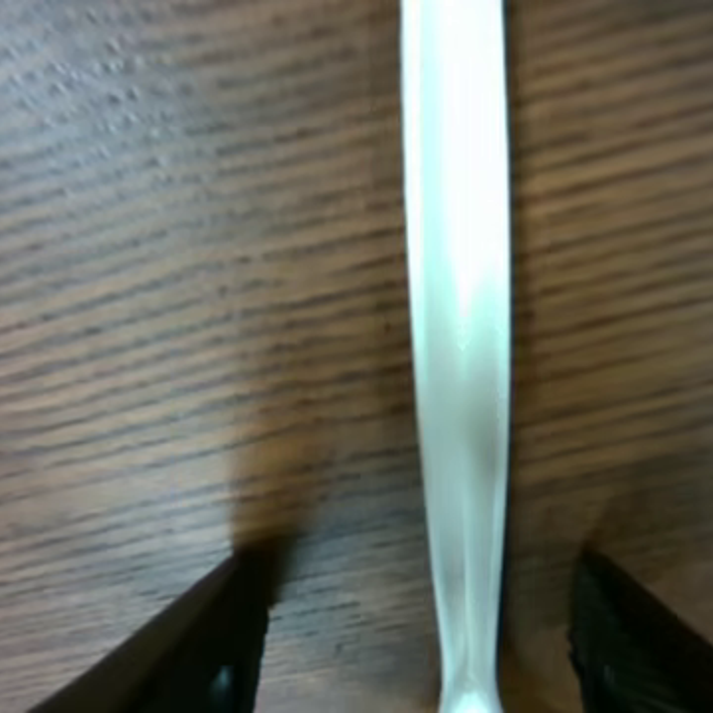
The distance between the lens and the white spoon at [474, 444] is 8.3 centimeters.
To center the white spoon at [474, 444] on the tool axis, the gripper moves 0.7 centimeters to the right and 2.6 centimeters up.
